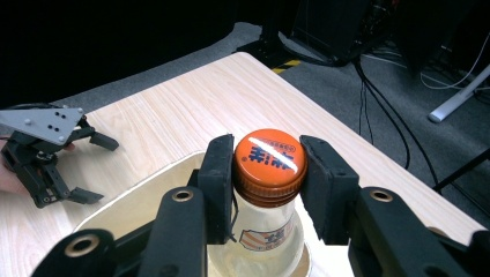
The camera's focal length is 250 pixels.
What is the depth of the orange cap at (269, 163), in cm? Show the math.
True size ≈ 3.0 cm
Endpoints: (269, 129), (269, 207)
Size in the image = 207 - 129 = 78 px
Distance = focal length * true size / size in the image = 250 * 3.0 / 78 = 9.6 cm
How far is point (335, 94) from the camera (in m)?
1.511
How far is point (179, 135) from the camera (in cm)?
45.2
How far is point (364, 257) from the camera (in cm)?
6.8
